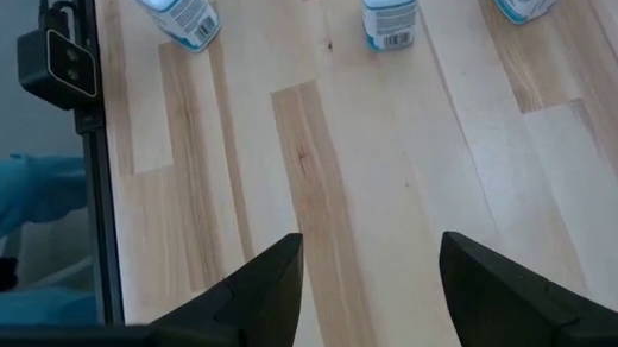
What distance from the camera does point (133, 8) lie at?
0.363 m

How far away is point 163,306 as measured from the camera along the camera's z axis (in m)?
0.284

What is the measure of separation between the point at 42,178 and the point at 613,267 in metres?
0.909

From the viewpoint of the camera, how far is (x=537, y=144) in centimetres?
25.9

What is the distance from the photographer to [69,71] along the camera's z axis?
31.0cm

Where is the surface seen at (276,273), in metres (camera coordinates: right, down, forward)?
(-0.006, 0.020, 0.078)

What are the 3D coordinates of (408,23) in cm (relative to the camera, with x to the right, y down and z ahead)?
(7.0, -10.6, 27.1)

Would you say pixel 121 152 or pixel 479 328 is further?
pixel 121 152

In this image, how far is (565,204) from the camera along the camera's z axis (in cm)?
24.5

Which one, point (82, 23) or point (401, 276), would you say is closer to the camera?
point (401, 276)

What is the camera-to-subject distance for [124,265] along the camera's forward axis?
11.77 inches

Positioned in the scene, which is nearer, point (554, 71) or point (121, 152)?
point (554, 71)

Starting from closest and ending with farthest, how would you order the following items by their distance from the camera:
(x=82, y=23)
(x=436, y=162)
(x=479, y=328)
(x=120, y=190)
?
1. (x=479, y=328)
2. (x=436, y=162)
3. (x=120, y=190)
4. (x=82, y=23)

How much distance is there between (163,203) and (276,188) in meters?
0.090

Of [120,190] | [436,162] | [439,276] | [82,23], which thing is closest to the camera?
[439,276]

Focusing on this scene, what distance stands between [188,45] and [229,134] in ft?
0.279

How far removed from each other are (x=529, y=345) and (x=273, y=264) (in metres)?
0.051

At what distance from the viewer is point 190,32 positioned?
31.3cm

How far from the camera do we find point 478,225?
254mm

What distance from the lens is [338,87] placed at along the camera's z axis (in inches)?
11.88

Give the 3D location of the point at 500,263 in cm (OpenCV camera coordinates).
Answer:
(4.2, 2.0, 8.1)

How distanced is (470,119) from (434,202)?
67 millimetres

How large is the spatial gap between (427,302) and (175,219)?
0.633ft
